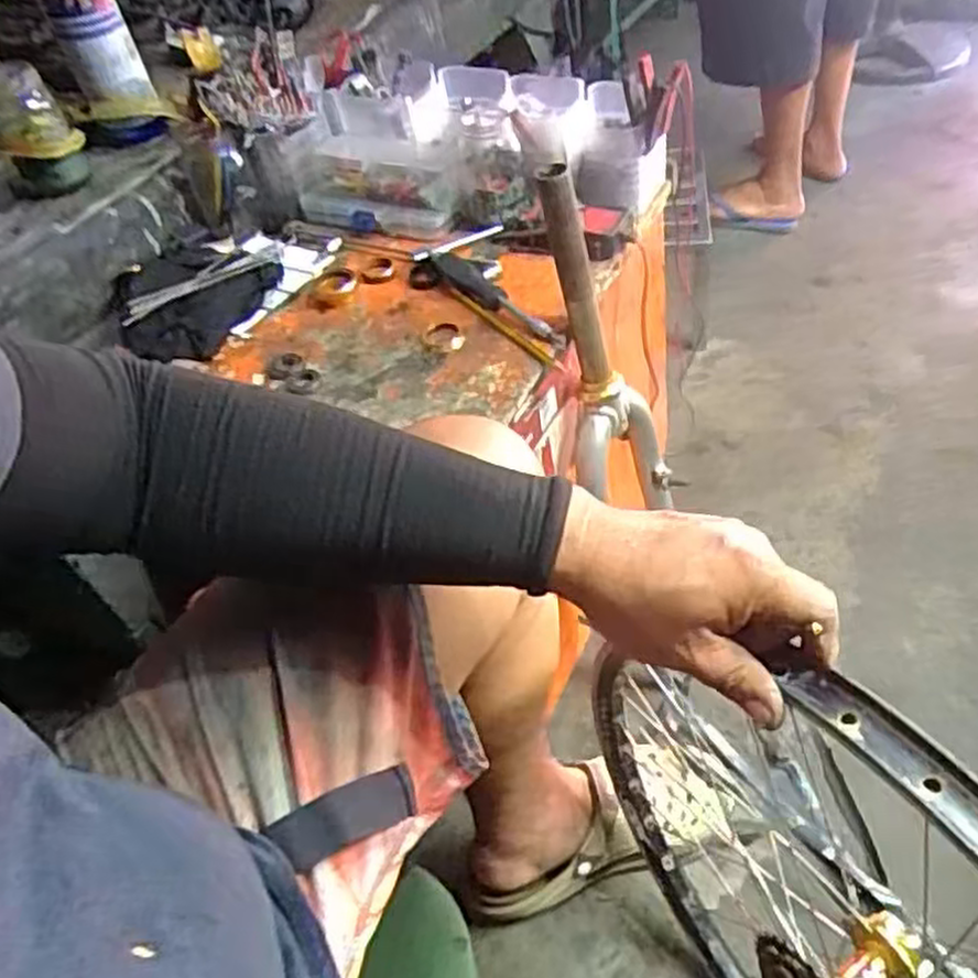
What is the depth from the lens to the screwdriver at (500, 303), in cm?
78.3
